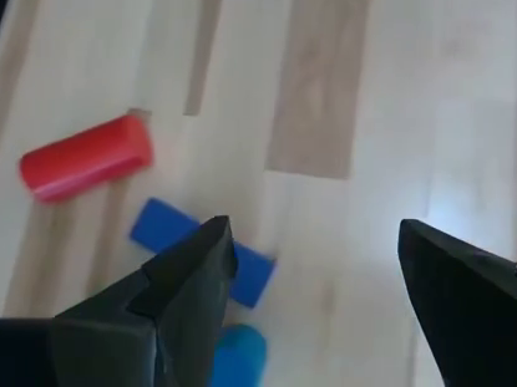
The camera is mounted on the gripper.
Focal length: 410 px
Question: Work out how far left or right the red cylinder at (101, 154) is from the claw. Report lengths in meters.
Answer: 0.102 m left

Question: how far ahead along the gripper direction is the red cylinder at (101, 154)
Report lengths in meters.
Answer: 0.100 m

